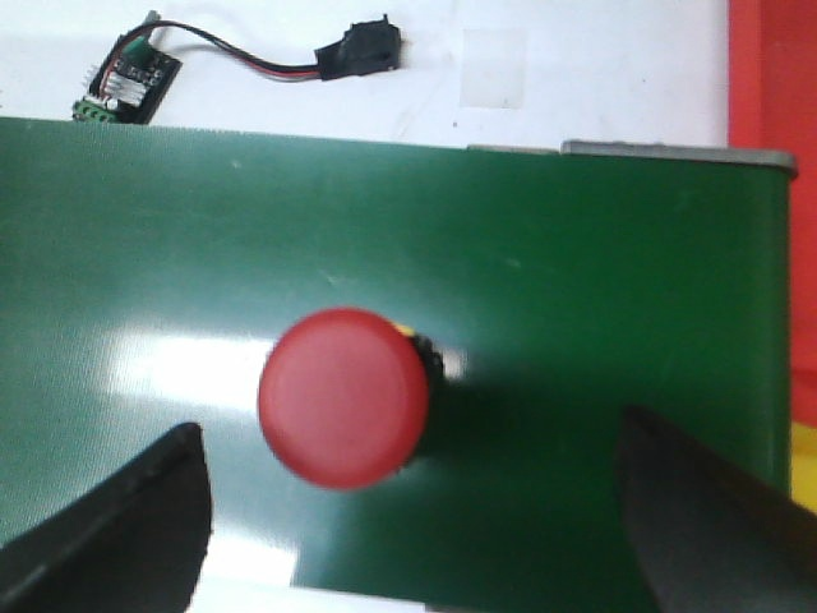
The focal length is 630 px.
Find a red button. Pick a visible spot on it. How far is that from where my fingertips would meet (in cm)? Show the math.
Where the fingertips would meet: at (420, 464), depth ~ 11.7 cm
Red button: at (345, 386), depth ~ 11.3 cm
Forward = object depth - fingertip depth = 11.3 - 11.7 = -0.4 cm
Right of the fingertips ~ -1.4 cm
Down from the fingertips ~ -1.5 cm
Distance = sqrt(forward**2 + right**2 + down**2) = sqrt((-0.4)**2 + (-1.4)**2 + (-1.5)**2) = 2.1 cm
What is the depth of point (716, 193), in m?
0.213
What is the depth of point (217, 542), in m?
0.206
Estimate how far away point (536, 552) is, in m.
0.197
